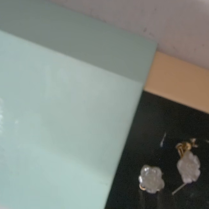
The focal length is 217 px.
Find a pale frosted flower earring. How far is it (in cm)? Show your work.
Pixel: (151, 179)
Edge pixels: (138, 179), (162, 179)
Size in the image = 162 - 138 = 24 px
True size ≈ 1.2 cm
Distance from the camera = focal length * true size / size in the image = 217 * 1.2 / 24 = 10.8 cm
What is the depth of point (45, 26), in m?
0.077
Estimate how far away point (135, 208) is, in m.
0.077
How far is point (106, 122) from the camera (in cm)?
7.7
